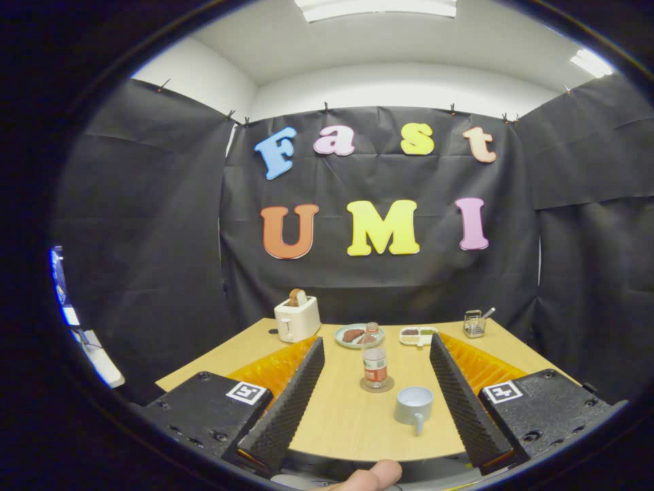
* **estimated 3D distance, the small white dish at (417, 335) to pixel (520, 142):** 143 cm
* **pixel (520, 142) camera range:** 80 cm
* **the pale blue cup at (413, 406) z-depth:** 29 cm
